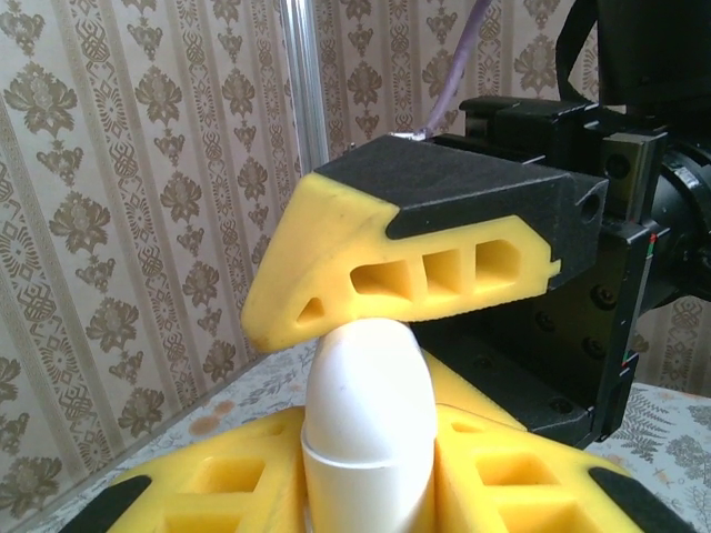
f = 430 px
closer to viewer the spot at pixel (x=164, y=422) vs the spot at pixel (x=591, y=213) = the spot at pixel (x=591, y=213)
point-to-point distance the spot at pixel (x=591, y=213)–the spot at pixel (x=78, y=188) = 0.57 m
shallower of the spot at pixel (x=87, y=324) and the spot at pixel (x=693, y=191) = the spot at pixel (x=693, y=191)
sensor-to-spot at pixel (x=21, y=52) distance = 0.44 m
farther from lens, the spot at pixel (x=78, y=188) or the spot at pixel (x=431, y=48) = the spot at pixel (x=431, y=48)
